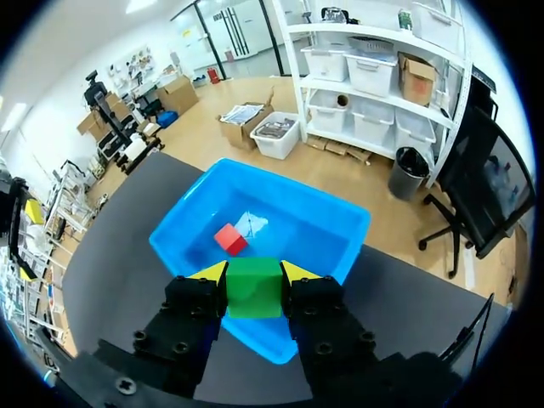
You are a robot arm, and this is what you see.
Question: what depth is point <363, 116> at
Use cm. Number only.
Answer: 92.6

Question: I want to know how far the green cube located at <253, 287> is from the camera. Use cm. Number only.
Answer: 9.4

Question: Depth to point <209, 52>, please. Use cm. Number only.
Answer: 266.5

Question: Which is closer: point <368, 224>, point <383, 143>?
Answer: point <368, 224>

